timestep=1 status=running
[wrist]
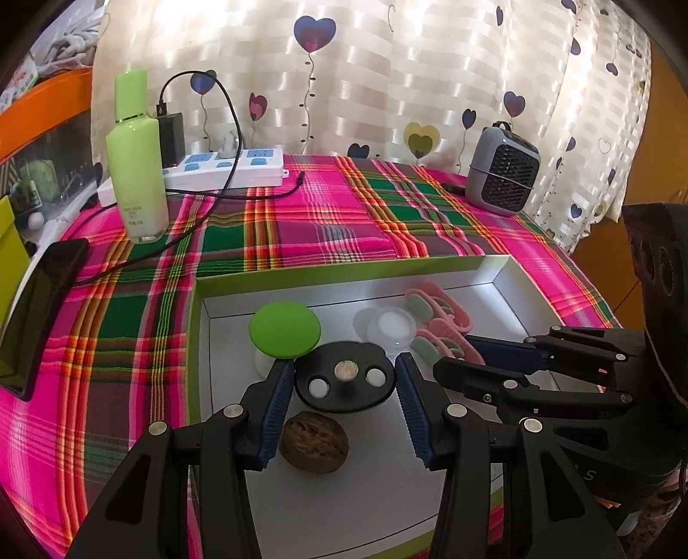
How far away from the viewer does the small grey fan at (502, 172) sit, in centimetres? 29.9 centimeters
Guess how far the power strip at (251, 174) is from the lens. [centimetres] 26.5 centimeters
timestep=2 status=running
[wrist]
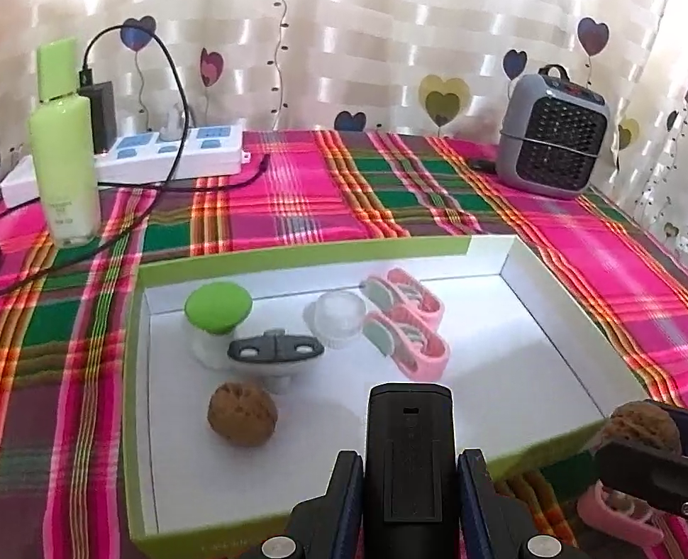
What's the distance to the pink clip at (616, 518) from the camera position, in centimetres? 14.2 centimeters
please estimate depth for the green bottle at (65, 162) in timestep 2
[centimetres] 25.3 centimeters
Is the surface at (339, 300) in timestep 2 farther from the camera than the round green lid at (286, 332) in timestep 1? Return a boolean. true
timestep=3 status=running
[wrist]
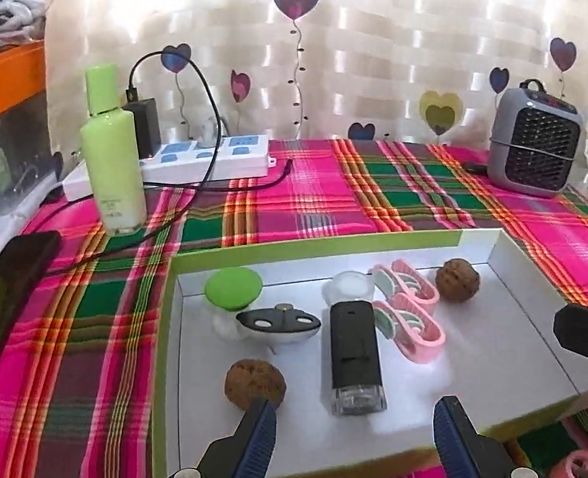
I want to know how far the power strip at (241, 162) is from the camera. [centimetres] 39.1 centimeters
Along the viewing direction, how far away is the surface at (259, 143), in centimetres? 42.0 centimeters
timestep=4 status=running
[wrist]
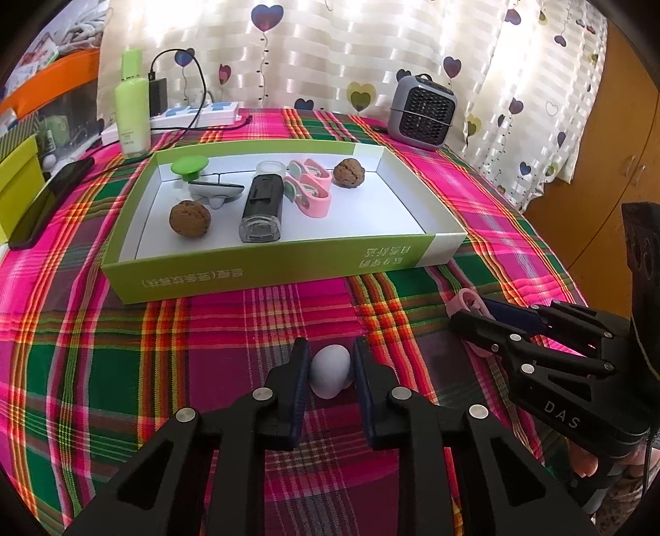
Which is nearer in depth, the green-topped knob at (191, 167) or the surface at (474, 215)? the green-topped knob at (191, 167)
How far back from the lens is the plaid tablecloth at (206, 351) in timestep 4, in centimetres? 11.6 centimeters
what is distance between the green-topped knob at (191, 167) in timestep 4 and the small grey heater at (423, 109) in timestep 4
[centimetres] 37.7 centimeters
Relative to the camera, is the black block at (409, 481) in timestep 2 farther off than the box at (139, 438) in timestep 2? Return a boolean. false
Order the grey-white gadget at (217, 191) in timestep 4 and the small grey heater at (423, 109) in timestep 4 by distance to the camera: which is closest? the grey-white gadget
